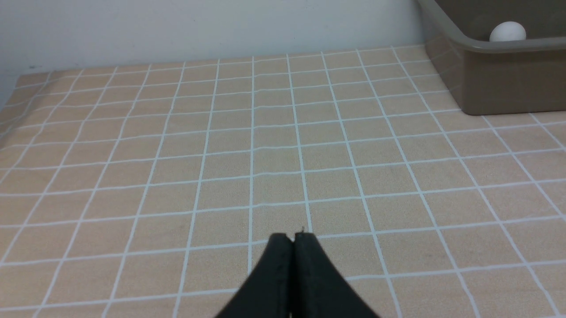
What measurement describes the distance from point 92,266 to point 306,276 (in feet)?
0.832

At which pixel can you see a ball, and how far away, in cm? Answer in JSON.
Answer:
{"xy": [507, 32], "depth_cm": 47.5}

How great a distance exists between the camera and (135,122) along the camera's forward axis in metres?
0.439

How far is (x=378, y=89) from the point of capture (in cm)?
46.1

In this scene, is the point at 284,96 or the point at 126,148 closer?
the point at 126,148

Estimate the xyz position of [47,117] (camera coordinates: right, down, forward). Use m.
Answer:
(-0.271, -0.053, 0.457)

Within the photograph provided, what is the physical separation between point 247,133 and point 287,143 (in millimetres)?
46

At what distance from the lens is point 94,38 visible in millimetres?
541

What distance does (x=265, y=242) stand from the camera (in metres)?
0.299

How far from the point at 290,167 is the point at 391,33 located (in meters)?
0.294

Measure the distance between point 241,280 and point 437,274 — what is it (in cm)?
13.2

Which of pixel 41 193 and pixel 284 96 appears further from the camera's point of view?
pixel 284 96

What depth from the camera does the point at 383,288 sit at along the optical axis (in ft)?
0.863

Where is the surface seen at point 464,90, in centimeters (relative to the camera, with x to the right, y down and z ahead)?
(17.3, -7.1, 38.6)

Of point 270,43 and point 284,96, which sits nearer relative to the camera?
point 284,96

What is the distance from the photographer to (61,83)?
20.56 inches

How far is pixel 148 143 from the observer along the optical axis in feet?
1.335

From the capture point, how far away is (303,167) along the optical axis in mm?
362

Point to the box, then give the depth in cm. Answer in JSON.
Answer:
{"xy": [500, 75], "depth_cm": 36.5}
